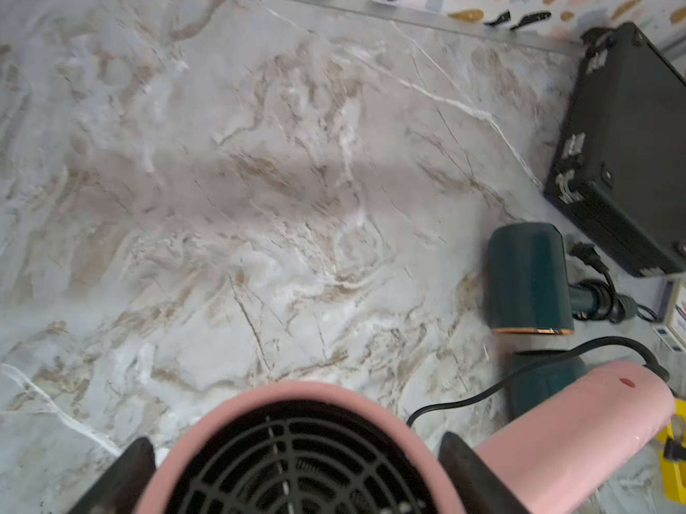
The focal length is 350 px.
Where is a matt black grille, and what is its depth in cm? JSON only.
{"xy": [300, 482], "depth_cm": 7.4}
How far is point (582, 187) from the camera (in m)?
0.430
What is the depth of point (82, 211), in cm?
29.2
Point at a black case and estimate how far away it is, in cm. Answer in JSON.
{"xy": [628, 156], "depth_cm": 46.3}
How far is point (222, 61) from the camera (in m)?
0.355
